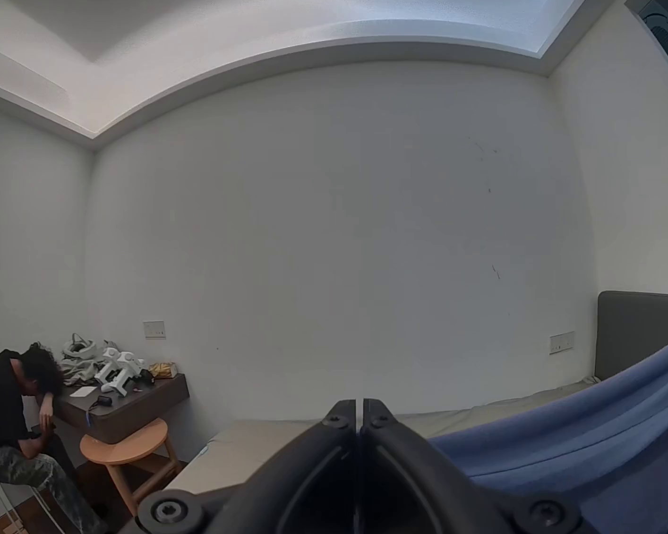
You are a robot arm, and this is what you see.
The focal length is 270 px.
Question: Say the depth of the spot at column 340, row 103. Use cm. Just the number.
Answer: 121.7

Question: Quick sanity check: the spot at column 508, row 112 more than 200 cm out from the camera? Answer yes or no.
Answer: no

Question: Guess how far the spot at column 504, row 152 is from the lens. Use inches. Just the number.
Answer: 43.1

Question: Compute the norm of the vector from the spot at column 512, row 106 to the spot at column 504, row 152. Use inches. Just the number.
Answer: 13.3

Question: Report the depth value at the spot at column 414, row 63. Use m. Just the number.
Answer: 1.183

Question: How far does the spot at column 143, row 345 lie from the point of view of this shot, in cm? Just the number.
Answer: 130.9

